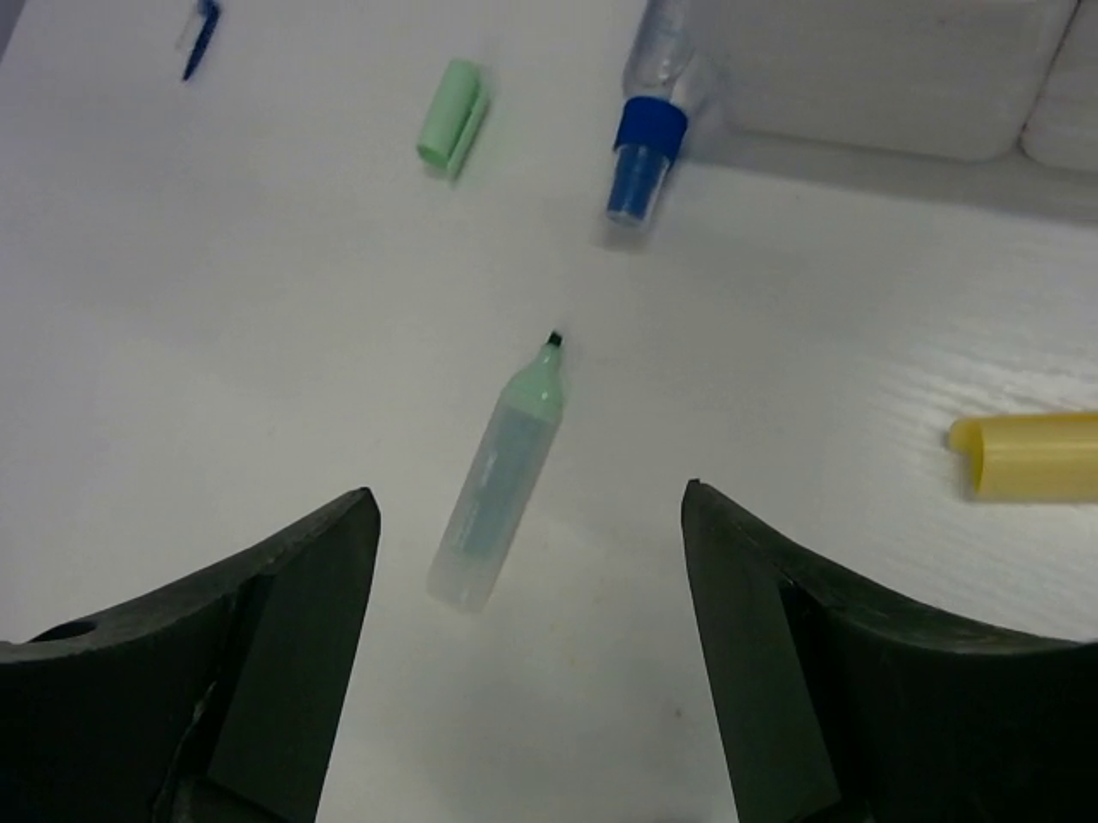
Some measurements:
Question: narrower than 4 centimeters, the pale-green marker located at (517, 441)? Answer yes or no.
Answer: yes

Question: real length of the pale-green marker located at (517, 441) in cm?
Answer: 10.5 centimeters

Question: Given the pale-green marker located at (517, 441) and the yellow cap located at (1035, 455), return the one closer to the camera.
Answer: the yellow cap

